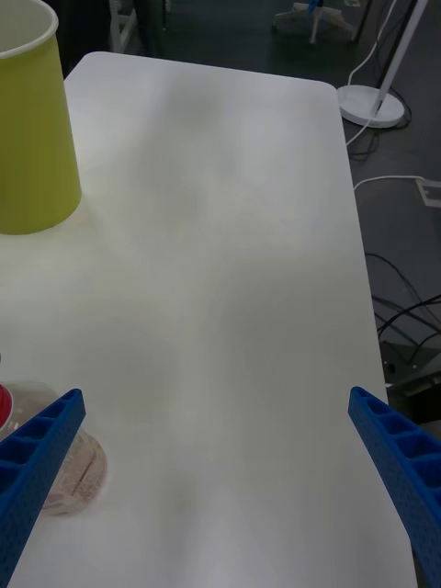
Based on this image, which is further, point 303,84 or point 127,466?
point 303,84

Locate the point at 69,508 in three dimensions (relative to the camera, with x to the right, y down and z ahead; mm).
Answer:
(-125, 177, 299)

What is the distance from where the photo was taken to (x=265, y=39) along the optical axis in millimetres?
2971

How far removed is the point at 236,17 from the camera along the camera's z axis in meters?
3.238

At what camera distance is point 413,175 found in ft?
6.439

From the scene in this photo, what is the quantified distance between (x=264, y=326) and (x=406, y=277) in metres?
1.328

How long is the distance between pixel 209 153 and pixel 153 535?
1.942 feet

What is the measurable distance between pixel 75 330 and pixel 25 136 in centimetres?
22.8

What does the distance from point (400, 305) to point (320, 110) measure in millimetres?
944

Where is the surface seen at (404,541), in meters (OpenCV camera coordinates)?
(0.169, 0.224, 0.327)

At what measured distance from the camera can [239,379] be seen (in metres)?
0.409

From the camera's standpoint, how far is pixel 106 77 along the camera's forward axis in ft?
2.680

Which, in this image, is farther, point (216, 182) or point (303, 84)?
point (303, 84)

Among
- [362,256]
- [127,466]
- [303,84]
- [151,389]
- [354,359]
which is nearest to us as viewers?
[127,466]

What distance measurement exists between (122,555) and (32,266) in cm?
35.7

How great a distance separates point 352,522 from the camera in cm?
33.3

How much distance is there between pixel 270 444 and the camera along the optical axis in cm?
37.0

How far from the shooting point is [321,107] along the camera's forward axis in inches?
31.91

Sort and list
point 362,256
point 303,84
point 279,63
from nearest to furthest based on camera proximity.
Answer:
point 362,256, point 303,84, point 279,63

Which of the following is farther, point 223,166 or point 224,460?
point 223,166

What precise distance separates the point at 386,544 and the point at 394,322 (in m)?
1.207

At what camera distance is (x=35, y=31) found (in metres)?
0.429

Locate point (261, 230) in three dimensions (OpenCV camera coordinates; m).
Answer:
(0.065, -0.102, 0.557)
